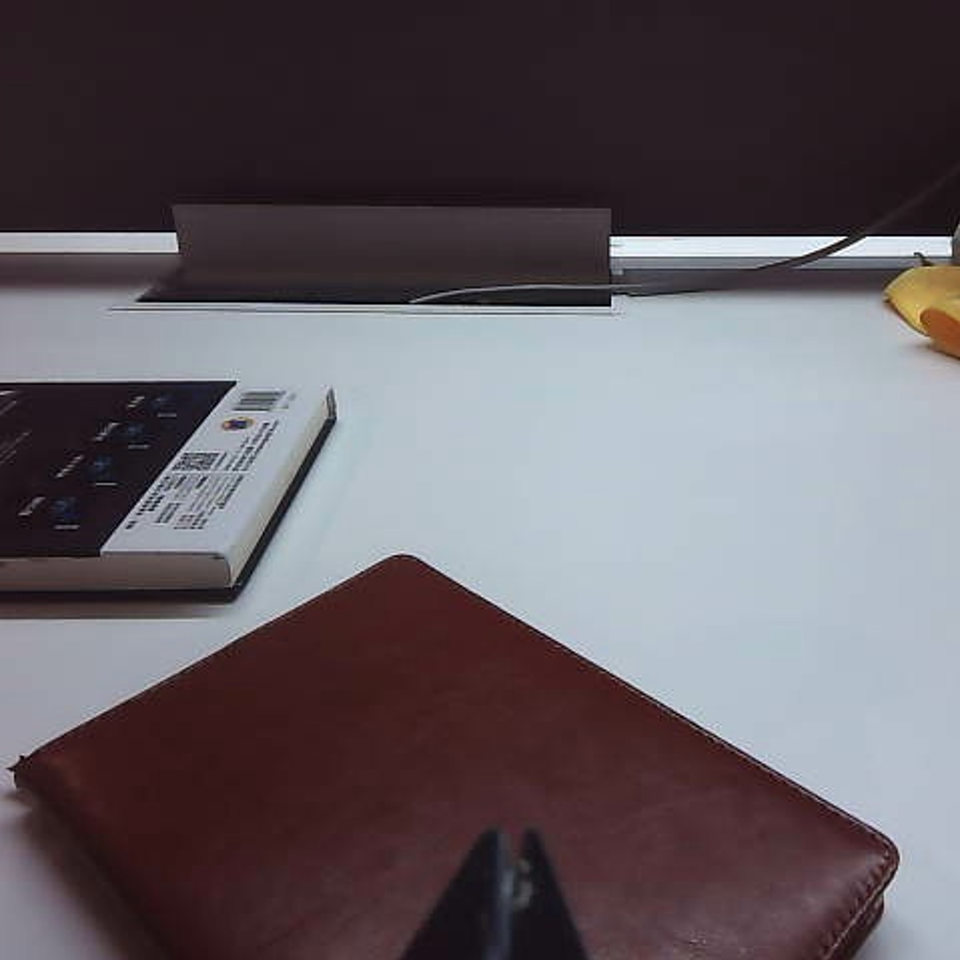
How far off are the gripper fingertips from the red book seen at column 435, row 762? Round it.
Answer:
Distance is 19 centimetres.
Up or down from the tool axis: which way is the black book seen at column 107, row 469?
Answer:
It's down.
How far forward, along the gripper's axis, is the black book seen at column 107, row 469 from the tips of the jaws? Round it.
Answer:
31 centimetres ahead.
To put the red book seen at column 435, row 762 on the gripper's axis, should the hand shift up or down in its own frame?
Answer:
Move down.
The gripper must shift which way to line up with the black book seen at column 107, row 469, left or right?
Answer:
I'd say left.
